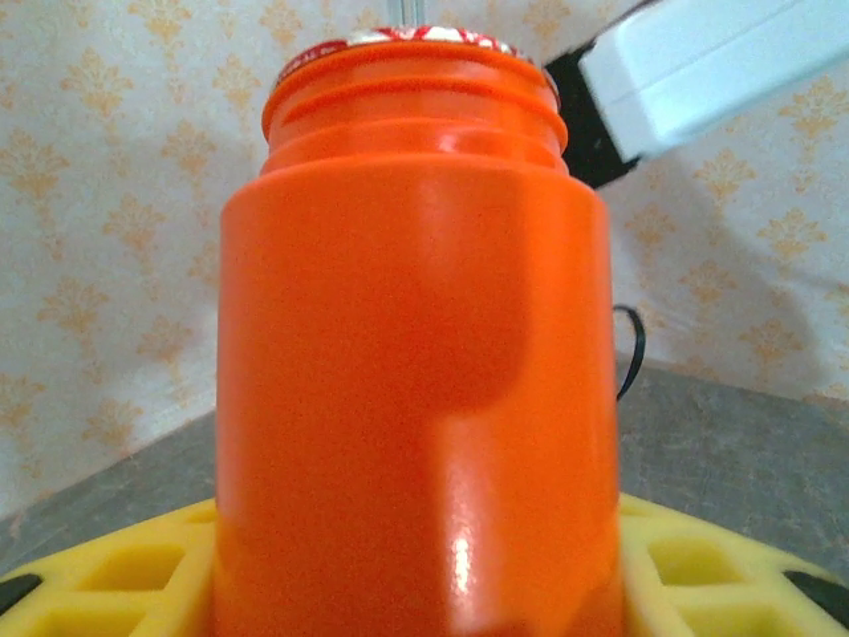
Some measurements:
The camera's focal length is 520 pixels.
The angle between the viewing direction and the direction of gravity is 69°.
